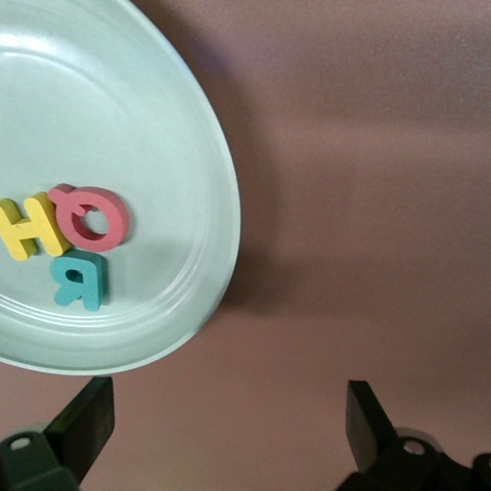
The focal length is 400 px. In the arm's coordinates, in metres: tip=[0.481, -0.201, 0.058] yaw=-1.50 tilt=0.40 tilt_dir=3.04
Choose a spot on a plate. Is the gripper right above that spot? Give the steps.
Plate: at (49, 92)
Going straight down, the gripper lands at: (245, 306)
Offset right in the image ≈ -0.080 m
Offset up in the image ≈ 0.114 m
Image right, in the arm's axes = (cos(yaw), sin(yaw)) = (cos(-1.50), sin(-1.50)) = (0.071, -0.997)
Image up, in the arm's axes = (-sin(yaw), cos(yaw)) = (0.997, 0.071)
Move = offset right × image right + offset up × image up = -0.080 × (0.071, -0.997) + 0.114 × (0.997, 0.071) = (0.108, 0.088) m
Goal = tip + move = (0.481, -0.201) + (0.108, 0.088) = (0.589, -0.113) m
Length of the move = √(0.108² + 0.088²) = 0.139 m
Lined up (within 0.02 m)? 0.139 ≥ 0.02, so no
